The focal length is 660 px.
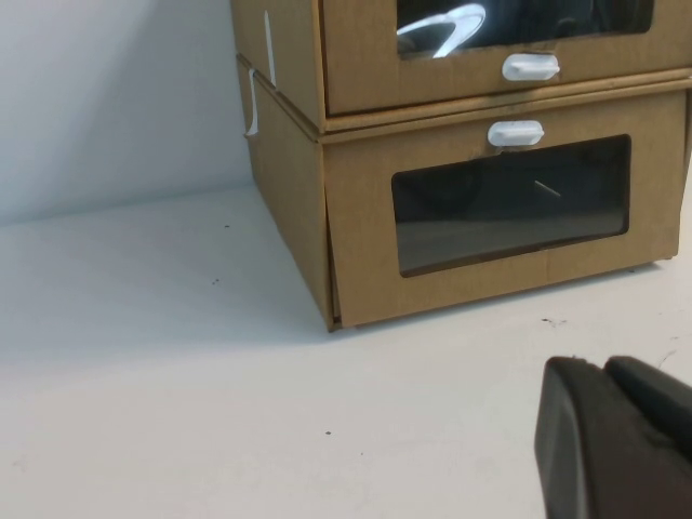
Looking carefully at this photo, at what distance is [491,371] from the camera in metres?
0.45

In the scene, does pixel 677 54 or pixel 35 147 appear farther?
pixel 35 147

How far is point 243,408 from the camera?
1.426 feet

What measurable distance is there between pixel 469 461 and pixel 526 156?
0.22m

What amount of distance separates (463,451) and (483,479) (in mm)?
23

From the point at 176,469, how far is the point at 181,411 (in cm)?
5.4

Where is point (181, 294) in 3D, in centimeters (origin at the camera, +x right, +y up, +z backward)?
(-14.8, -2.5, -58.2)

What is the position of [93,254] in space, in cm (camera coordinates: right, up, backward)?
(-26.0, 1.2, -67.7)

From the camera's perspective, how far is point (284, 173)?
1.857ft

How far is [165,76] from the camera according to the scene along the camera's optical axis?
0.74 m

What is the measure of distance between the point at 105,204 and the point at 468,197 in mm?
495

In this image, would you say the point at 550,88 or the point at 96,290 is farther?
the point at 96,290

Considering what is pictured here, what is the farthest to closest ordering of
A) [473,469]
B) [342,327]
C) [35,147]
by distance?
1. [35,147]
2. [342,327]
3. [473,469]

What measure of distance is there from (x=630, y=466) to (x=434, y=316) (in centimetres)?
43.2

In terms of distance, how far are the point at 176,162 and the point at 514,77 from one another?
0.48m

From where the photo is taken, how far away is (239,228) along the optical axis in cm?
70.2

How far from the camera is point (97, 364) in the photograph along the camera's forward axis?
496mm

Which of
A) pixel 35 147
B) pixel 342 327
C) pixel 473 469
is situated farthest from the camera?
pixel 35 147

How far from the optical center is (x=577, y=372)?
4.31 inches

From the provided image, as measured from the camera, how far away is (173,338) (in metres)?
0.52

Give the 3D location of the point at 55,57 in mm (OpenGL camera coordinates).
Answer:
(-313, 223, -709)

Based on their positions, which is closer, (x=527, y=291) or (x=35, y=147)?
(x=527, y=291)

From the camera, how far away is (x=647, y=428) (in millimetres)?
92
